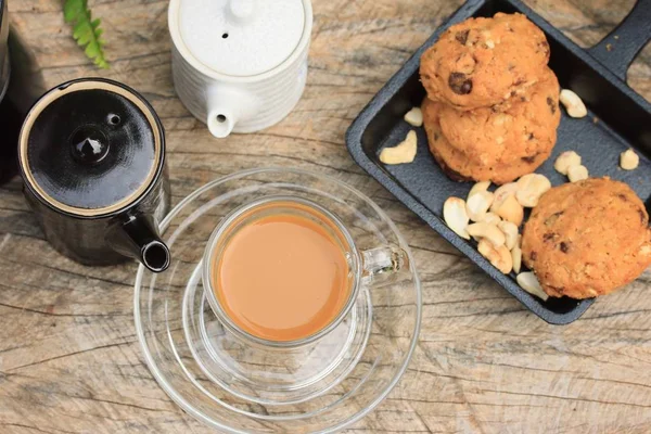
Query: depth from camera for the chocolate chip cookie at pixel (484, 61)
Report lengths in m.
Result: around 0.633 m
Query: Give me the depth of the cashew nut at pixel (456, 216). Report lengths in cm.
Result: around 67.4 cm
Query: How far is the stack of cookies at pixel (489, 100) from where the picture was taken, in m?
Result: around 0.638 m
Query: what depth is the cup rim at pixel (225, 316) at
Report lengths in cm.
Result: around 61.1 cm
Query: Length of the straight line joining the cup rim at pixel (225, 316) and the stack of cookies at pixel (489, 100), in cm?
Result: around 16.0 cm
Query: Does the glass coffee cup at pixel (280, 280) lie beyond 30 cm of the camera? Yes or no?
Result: yes
